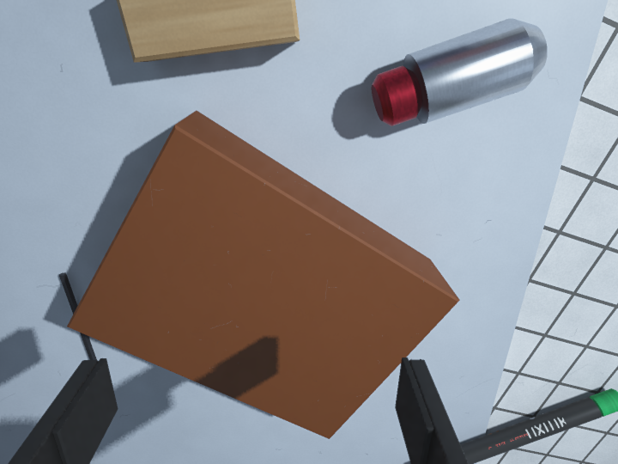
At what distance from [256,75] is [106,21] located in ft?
0.17

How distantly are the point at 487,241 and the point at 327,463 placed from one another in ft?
0.52

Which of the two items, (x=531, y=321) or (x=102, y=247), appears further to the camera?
(x=531, y=321)

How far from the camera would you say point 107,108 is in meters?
0.15

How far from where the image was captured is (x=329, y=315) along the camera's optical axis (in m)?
0.15

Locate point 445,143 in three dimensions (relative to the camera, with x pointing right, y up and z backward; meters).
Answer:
(0.055, 0.035, -0.160)

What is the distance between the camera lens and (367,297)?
147mm

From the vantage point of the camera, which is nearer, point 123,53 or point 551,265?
point 123,53

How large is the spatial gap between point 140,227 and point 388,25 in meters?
0.11

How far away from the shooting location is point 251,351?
0.15m

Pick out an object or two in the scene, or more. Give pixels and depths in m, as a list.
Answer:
- box (259, 283): 0.141 m
- block (205, 26): 0.122 m
- plug (461, 73): 0.127 m
- pen (542, 426): 0.219 m

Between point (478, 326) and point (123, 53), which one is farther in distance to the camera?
point (478, 326)

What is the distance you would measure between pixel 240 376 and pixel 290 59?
12.2 centimetres

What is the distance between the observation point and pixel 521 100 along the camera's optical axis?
0.15m

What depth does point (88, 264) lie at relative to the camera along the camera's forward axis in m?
0.17

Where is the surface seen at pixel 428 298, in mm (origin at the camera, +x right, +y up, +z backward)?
(45, -25, -148)

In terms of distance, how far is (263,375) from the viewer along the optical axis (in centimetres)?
15.8

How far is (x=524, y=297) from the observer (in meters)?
0.20
